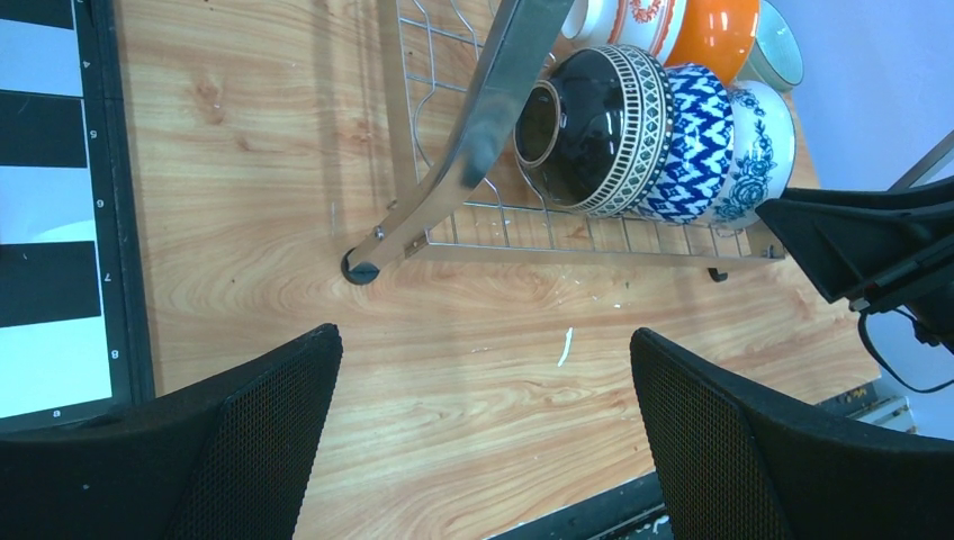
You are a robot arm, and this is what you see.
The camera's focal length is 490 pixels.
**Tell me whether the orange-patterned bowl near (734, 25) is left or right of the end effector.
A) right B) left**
A

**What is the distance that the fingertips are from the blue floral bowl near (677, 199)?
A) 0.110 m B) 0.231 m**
B

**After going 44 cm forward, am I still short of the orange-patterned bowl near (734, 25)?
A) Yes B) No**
B

